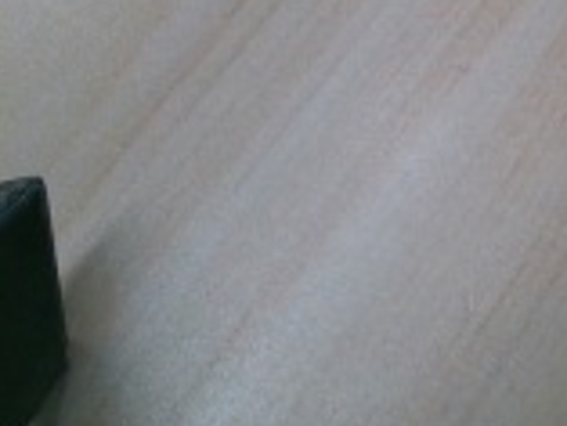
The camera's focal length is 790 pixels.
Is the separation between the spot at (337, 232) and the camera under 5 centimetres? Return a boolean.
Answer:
False
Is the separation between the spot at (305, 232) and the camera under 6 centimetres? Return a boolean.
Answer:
False
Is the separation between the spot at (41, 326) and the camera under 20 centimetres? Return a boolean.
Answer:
True
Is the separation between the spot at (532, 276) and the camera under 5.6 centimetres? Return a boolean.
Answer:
False
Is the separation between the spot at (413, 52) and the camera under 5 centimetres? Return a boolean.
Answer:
False
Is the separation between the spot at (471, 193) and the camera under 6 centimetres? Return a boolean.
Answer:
False
